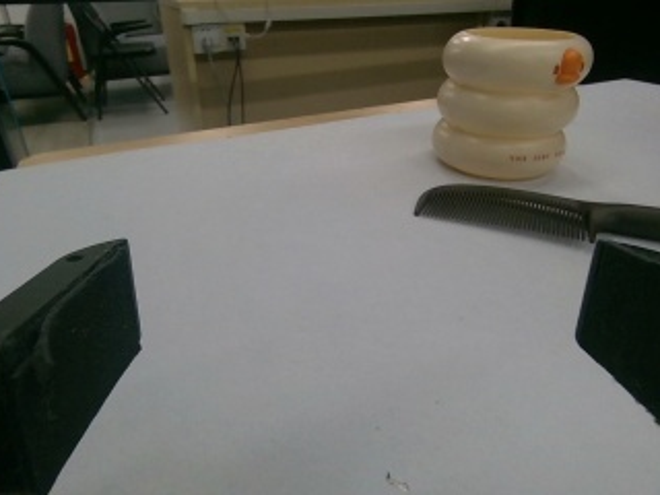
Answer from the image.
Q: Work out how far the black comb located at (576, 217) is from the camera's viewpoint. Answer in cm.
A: roughly 28.2 cm
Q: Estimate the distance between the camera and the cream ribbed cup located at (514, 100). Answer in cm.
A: roughly 31.8 cm
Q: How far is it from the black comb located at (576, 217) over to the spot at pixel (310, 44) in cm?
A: roughly 150.0 cm
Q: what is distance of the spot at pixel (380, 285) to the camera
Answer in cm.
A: roughly 23.8 cm
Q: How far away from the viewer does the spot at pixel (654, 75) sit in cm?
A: roughly 123.2 cm
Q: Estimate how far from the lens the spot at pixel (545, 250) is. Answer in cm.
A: roughly 27.1 cm
